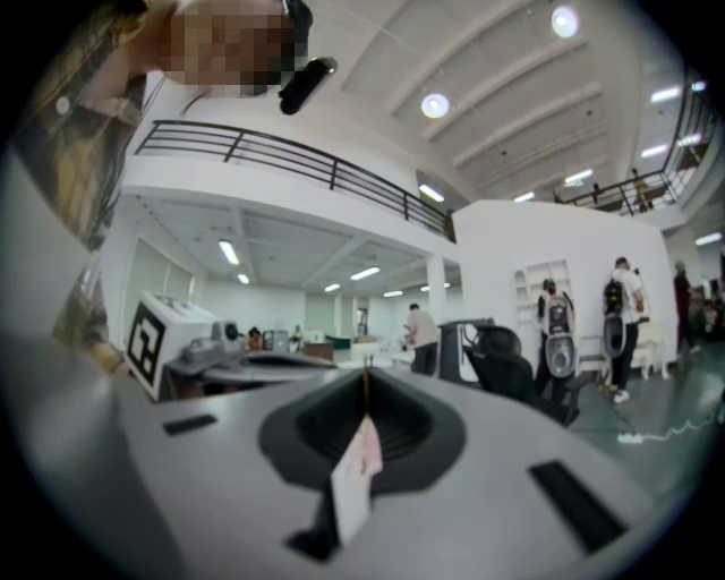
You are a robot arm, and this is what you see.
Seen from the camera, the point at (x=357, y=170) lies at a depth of 8.6 feet.
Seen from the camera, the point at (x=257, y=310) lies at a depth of 18.1 feet.
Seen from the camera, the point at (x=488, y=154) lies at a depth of 12.5 feet.
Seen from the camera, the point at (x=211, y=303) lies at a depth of 15.3 feet.
